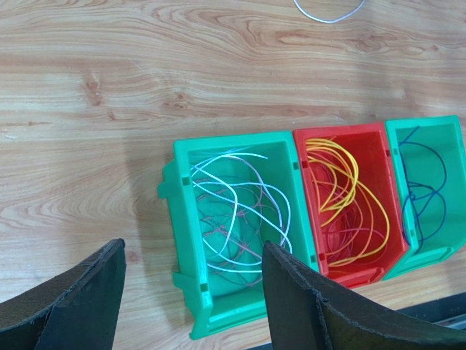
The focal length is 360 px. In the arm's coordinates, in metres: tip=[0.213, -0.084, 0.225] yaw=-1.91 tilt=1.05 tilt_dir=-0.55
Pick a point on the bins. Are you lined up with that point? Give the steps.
Bins: at (233, 303)
Going straight down, the gripper lands at: (117, 251)
Offset right in the picture ~ 0.113 m
Offset up in the picture ~ -0.050 m
Picture right, in the arm's axes = (cos(yaw), sin(yaw)) = (cos(-1.91), sin(-1.91)) = (-0.333, -0.943)
Picture up, in the arm's axes = (-sin(yaw), cos(yaw)) = (0.943, -0.333)
Move = offset right * picture right + offset up * picture up = 0.113 * (-0.333, -0.943) + (-0.050) * (0.943, -0.333) = (-0.085, -0.090) m
Goal = tip + move = (0.213, -0.084) + (-0.085, -0.090) = (0.128, -0.174) m
Length of the move = sqrt((-0.085)**2 + (-0.090)**2) = 0.124 m
Lined up (within 0.02 m)? 0.124 >= 0.02, so no
